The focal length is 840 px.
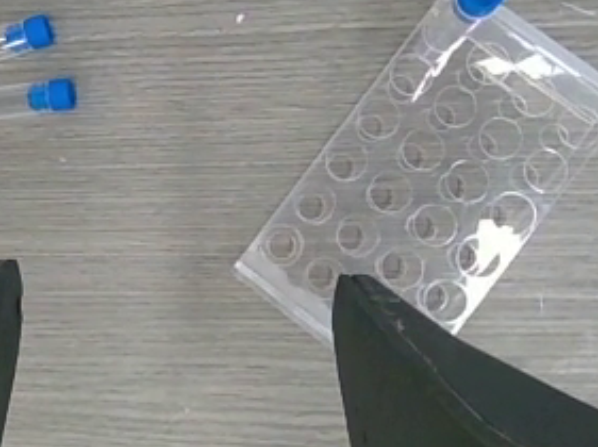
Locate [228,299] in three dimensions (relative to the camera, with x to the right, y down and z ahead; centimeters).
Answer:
(-2.8, 3.0, 32.9)

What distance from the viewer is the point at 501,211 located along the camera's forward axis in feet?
1.088

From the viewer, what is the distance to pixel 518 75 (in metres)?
0.331

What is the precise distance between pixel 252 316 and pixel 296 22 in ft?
0.387

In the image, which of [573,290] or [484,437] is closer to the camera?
[484,437]

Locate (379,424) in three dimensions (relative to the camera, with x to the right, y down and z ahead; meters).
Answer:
(0.011, 0.028, 0.119)

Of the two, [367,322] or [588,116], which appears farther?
[588,116]

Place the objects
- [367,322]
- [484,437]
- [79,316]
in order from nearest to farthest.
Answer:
[484,437], [367,322], [79,316]

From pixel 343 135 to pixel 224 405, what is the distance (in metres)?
0.115

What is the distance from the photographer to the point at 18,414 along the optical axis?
326 millimetres

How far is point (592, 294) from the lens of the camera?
1.089 feet

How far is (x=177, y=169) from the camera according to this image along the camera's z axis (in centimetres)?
33.0

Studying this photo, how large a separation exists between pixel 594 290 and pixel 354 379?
22.2 centimetres

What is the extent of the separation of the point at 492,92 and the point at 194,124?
0.116 m

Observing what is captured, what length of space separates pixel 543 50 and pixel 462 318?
0.351ft

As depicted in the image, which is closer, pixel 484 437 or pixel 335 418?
pixel 484 437

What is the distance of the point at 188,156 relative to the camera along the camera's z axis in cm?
33.0

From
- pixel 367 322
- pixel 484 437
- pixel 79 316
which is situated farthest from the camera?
pixel 79 316

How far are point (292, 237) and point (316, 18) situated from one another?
8.8cm

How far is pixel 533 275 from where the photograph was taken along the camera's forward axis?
0.332 metres

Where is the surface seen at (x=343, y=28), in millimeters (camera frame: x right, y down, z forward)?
(17, -77, 333)

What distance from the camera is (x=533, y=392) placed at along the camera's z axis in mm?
95

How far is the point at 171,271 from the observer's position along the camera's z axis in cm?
32.9
